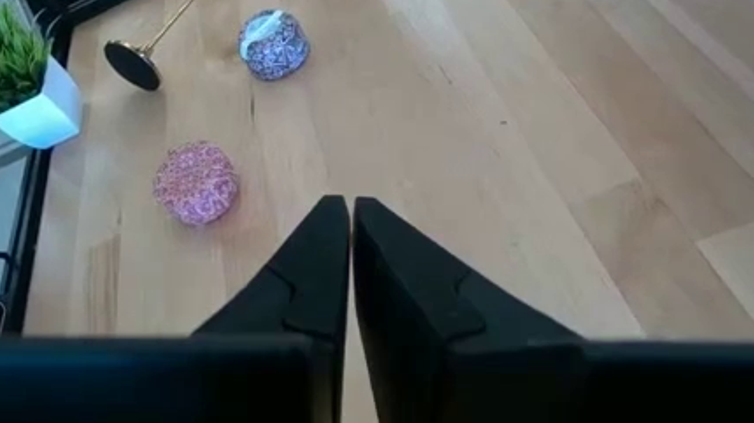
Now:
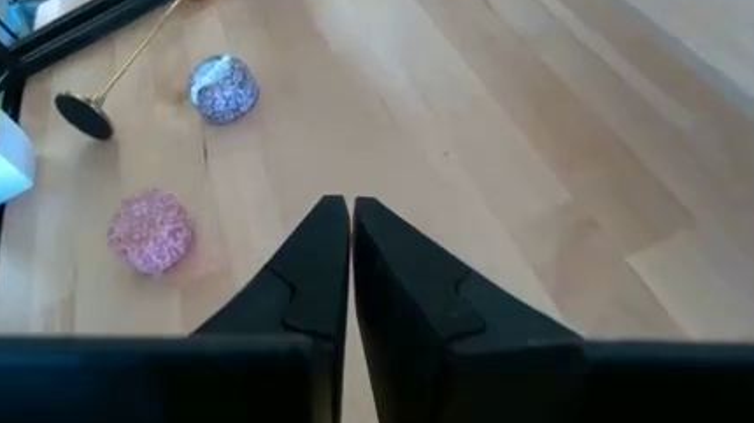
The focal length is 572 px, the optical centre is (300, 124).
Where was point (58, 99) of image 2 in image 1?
[107, 47]
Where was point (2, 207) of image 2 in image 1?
[49, 152]
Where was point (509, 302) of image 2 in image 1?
on the gripper
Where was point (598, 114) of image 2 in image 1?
[673, 90]
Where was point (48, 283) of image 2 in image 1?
[93, 228]
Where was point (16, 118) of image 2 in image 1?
[65, 65]
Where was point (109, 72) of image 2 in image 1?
[158, 23]
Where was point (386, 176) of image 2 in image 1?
[437, 143]
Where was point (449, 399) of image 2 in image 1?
on the gripper
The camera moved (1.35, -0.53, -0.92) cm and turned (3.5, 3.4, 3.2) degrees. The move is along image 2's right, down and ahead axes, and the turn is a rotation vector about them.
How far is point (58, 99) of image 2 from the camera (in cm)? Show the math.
Match in image 1: (107, 47)
Lens distortion: small
Without the rotation = (107, 47) rotated by (-3.5, -3.4, -3.2) degrees = (67, 93)
Disparity in x = 67 - 58 = 9 px, too small to triangulate
Estimated depth: about 56.5 cm
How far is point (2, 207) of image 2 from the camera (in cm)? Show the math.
Match in image 1: (49, 152)
Lens distortion: small
Without the rotation = (49, 152) rotated by (-3.5, -3.4, -3.2) degrees = (9, 204)
Disparity in x = 9 - 2 = 7 px, too small to triangulate
Estimated depth: about 59.4 cm
